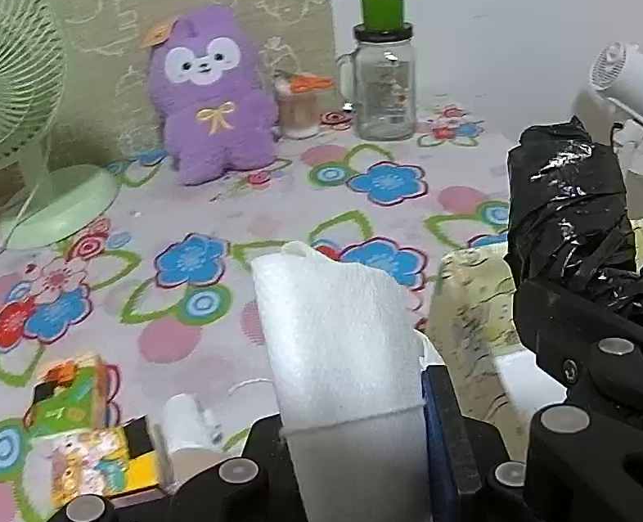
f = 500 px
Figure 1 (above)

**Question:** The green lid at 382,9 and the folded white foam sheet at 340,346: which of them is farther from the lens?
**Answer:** green lid

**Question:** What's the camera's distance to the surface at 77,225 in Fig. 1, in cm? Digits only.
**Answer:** 52.6

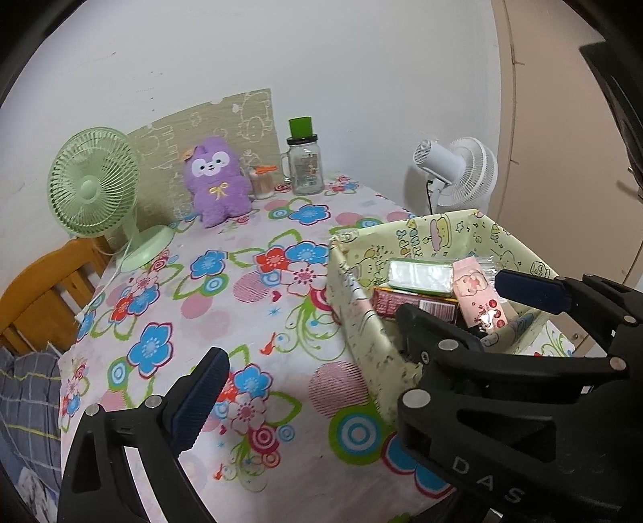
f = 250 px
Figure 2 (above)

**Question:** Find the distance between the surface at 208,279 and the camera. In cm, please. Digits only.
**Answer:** 36.0

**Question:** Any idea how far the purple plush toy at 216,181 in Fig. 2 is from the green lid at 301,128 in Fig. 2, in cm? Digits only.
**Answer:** 21.8

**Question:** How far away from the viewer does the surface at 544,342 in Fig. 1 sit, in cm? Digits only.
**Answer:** 10.6

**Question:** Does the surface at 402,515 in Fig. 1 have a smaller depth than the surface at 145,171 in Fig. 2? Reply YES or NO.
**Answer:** YES

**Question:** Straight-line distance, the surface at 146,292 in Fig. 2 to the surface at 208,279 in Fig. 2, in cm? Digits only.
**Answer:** 13.5

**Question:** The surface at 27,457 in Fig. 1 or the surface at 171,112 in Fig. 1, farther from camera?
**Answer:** surface at 171,112 in Fig. 1

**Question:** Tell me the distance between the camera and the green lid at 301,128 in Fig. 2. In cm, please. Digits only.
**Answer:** 46.4

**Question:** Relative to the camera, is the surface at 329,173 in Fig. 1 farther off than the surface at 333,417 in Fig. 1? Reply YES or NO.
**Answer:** YES

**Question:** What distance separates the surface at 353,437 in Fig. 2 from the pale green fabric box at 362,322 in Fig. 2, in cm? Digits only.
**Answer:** 10.6

